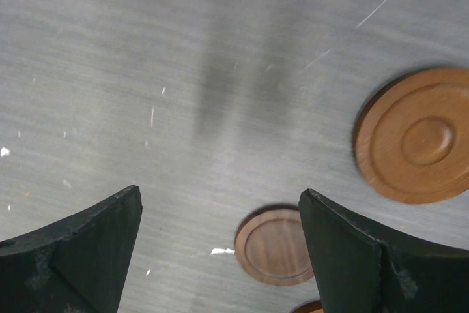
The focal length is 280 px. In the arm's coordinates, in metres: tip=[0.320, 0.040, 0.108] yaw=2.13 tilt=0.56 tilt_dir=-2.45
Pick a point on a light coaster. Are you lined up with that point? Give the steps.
Light coaster: pixel (431, 134)
Where the gripper would land: (231, 145)
Gap right in the image ≈ 0.156 m
Gap up in the image ≈ 0.014 m
Image right, in the arm's axes = (cos(yaw), sin(yaw)) = (cos(2.13), sin(2.13)) = (-0.531, 0.848)
Image up, in the arm's axes = (-sin(yaw), cos(yaw)) = (-0.848, -0.531)
Move = gap right × image right + gap up × image up = 0.156 × (-0.531, 0.848) + 0.014 × (-0.848, -0.531) = (-0.095, 0.125) m
Goal = tip + move = (0.320, 0.040) + (-0.095, 0.125) = (0.225, 0.165) m
Distance to move = √((-0.095)² + 0.125²) = 0.157 m
Lined up (within 0.02 m)? 0.157 ≥ 0.02, so no
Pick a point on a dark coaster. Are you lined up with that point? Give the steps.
Dark coaster: pixel (274, 246)
Where the gripper would land: (231, 145)
Gap right in the image ≈ 0.041 m
Gap up in the image ≈ -0.099 m
Image right, in the arm's axes = (cos(yaw), sin(yaw)) = (cos(2.13), sin(2.13)) = (-0.531, 0.848)
Image up, in the arm's axes = (-sin(yaw), cos(yaw)) = (-0.848, -0.531)
Move = gap right × image right + gap up × image up = 0.041 × (-0.531, 0.848) + (-0.099) × (-0.848, -0.531) = (0.062, 0.087) m
Goal = tip + move = (0.320, 0.040) + (0.062, 0.087) = (0.382, 0.127) m
Distance to move = √(0.062² + 0.087²) = 0.107 m
Lined up (within 0.02 m)? 0.107 ≥ 0.02, so no
